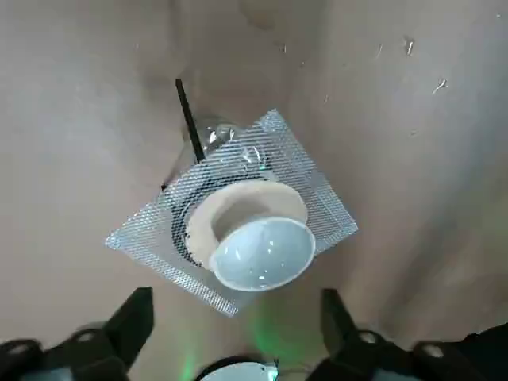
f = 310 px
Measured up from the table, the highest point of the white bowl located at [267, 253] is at 15.7 cm.
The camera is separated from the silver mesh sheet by 18.5 cm.
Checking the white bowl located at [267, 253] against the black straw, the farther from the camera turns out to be the black straw.
